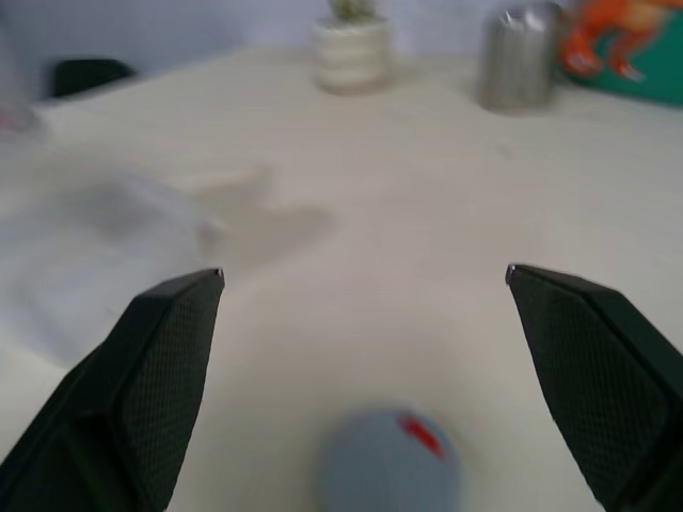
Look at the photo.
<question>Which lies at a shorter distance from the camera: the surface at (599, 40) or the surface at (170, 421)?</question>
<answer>The surface at (170, 421) is nearer.</answer>
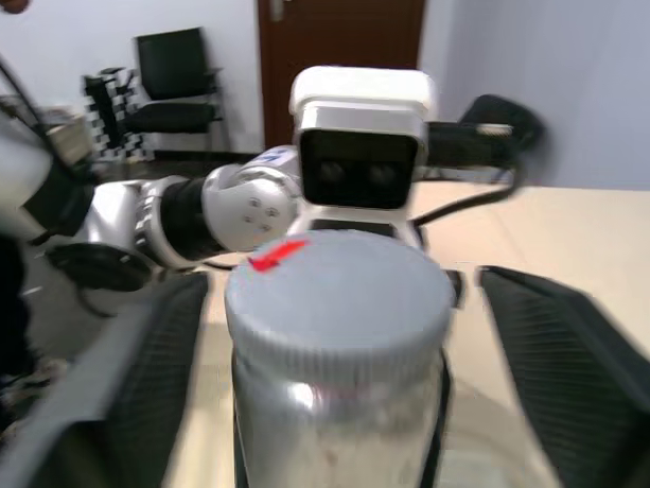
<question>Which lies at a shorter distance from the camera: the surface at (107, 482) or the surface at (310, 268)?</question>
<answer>The surface at (107, 482) is nearer.</answer>
